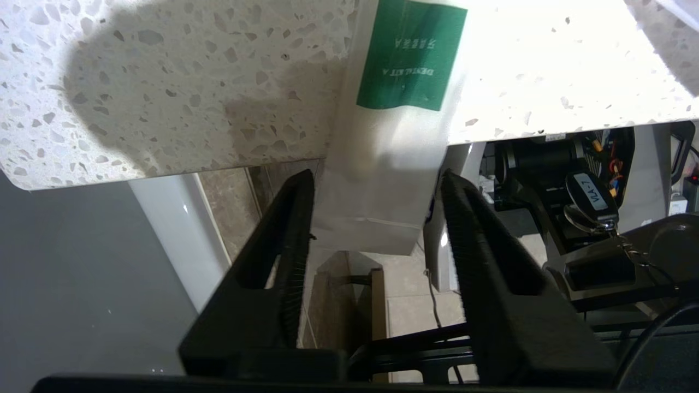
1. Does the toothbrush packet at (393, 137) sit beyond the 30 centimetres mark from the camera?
No
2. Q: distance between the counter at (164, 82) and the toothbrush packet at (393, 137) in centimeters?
Approx. 7.4 centimetres
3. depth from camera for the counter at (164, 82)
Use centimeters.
Approx. 11.1 centimetres
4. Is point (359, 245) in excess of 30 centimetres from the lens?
No
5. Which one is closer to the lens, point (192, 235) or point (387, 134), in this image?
Point (387, 134)
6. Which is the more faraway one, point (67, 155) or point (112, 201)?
Point (112, 201)
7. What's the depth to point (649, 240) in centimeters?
Approx. 35.3 centimetres
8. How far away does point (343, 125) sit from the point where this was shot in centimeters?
Approx. 11.1 centimetres
